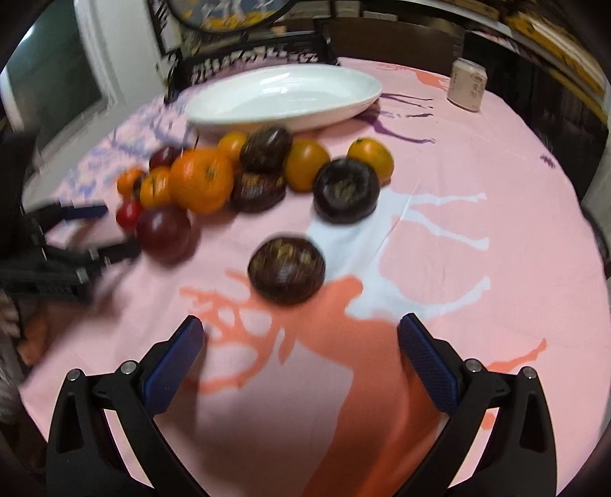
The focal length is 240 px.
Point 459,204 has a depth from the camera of 6.0 in.
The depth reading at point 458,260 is 5.0 in.
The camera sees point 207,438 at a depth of 3.2 in.
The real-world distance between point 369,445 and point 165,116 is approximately 20.6 in.
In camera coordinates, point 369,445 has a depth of 3.1 in.
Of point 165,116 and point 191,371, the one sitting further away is point 165,116.
